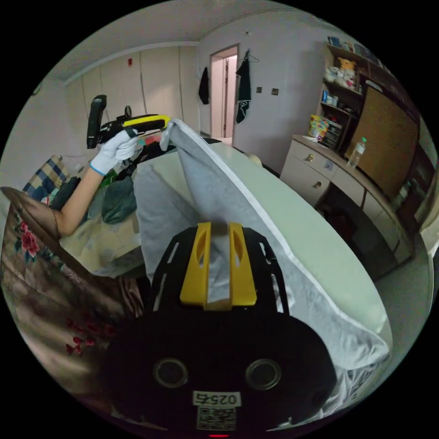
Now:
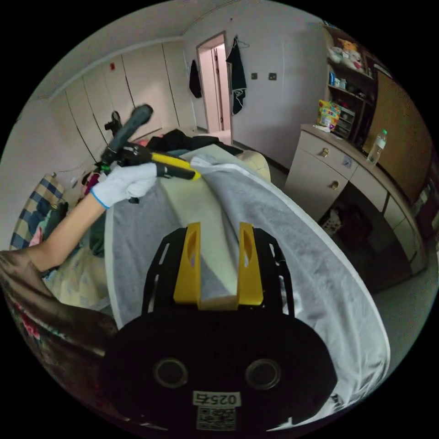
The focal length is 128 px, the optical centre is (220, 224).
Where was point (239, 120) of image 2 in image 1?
[241, 128]
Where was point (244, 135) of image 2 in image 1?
[244, 142]
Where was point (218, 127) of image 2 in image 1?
[220, 134]
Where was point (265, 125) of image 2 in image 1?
[264, 135]
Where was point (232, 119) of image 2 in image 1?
[235, 127]
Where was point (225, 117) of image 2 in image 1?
[228, 125]
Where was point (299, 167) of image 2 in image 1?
[289, 171]
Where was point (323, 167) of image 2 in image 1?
[308, 170]
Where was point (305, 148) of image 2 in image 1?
[294, 154]
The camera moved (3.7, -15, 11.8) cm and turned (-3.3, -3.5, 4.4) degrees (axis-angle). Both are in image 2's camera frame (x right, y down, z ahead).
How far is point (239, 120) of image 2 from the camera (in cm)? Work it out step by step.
Same point in image 1: (241, 128)
Lens distortion: too large to triangulate
Depth by eye ≈ 153.9 cm
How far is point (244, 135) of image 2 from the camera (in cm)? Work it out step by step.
Same point in image 1: (244, 142)
Lens distortion: too large to triangulate
Depth by eye ≈ 167.9 cm
